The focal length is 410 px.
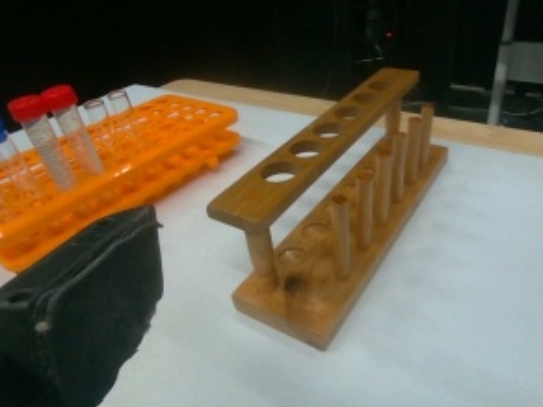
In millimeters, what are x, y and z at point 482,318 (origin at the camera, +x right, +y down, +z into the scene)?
(125, 69, 228)

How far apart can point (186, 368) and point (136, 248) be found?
7.11 inches

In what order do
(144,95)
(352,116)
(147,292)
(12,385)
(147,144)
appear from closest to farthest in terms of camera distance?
(12,385)
(147,292)
(352,116)
(147,144)
(144,95)

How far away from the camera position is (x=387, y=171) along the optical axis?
26.0 centimetres

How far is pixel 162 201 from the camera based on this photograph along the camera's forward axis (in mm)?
391

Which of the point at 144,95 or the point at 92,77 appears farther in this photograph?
the point at 92,77

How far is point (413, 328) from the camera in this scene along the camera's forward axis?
0.761 feet

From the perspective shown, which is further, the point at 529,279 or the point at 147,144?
the point at 147,144

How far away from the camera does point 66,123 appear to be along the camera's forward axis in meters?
0.31

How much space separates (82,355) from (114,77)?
1.45 metres

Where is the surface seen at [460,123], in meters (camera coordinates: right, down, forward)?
(0.235, -0.100, 0.478)

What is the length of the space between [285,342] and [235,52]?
160.0 cm

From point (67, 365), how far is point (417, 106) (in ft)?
6.89

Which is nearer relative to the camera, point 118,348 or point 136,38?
point 118,348

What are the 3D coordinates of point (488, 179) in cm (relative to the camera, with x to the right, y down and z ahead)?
(19.4, -2.2, 34.2)

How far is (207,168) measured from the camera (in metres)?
0.43

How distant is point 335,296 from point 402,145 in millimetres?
117

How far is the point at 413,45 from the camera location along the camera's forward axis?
188.9cm

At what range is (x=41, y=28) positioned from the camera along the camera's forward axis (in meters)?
1.11

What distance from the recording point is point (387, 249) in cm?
28.1

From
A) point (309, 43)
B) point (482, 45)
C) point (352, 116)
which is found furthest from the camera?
point (482, 45)

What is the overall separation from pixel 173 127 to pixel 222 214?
227mm

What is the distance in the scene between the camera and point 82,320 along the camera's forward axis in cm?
6.7
